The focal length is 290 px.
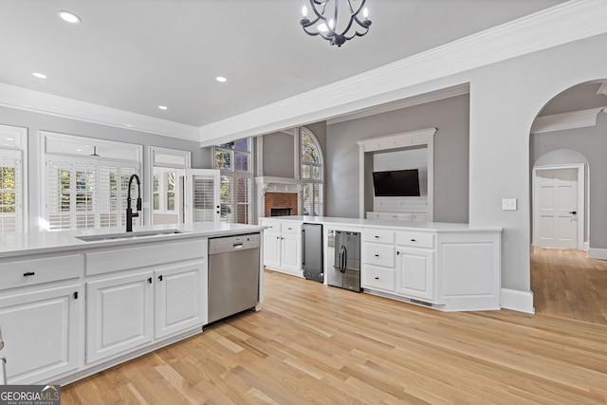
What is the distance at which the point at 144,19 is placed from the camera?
8.25ft

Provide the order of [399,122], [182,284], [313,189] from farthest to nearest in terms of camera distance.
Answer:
[313,189], [399,122], [182,284]

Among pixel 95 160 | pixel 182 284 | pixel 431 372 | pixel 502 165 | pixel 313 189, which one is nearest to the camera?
pixel 431 372

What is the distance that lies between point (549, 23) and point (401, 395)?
129 inches

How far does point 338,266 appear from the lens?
3820 millimetres

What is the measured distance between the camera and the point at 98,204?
15.4ft

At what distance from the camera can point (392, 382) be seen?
1.81m

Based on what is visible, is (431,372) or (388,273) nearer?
(431,372)

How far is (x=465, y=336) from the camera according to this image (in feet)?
7.97

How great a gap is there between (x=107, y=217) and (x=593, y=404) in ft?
19.3

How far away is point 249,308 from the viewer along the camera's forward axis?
3.00 metres

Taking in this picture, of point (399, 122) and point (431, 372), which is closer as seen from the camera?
point (431, 372)

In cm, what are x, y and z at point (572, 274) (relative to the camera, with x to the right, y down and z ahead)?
(411, 110, 442)

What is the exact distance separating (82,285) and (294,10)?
2574 millimetres

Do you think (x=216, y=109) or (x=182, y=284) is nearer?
(x=182, y=284)

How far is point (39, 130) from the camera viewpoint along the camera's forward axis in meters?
4.18

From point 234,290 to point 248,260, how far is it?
1.04 ft

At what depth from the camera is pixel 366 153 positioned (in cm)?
700

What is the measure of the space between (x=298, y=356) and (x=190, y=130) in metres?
5.13

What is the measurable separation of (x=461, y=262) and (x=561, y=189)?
19.9 ft

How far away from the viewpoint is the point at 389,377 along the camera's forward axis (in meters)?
1.87

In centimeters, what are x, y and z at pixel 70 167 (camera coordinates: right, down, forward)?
(-357, -54, 444)

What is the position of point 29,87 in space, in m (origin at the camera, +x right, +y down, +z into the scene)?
(-3.77, -1.58, 3.98)
